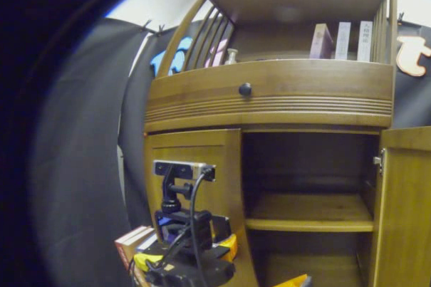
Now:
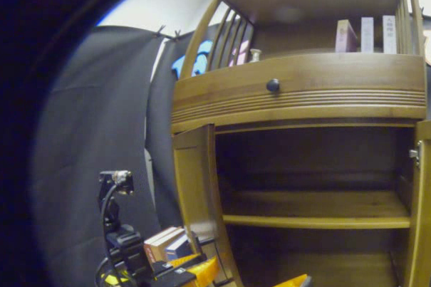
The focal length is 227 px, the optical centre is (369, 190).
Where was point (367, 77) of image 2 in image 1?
[337, 84]
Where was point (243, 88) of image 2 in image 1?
[216, 91]
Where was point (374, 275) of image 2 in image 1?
[341, 277]
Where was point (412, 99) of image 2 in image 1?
[379, 107]
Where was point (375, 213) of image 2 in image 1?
[339, 217]
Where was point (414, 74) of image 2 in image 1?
[384, 83]
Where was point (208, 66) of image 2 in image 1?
[185, 64]
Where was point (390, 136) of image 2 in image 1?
[358, 141]
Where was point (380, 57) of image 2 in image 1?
[352, 65]
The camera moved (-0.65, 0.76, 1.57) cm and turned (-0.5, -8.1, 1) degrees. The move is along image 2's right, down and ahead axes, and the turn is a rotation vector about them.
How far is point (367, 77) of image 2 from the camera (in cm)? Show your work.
Match in image 1: (337, 84)
Lens distortion: too large to triangulate
Depth by eye ≈ 37.8 cm
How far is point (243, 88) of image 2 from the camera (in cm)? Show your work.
Match in image 1: (216, 91)
Lens distortion: too large to triangulate
Depth by eye ≈ 36.6 cm
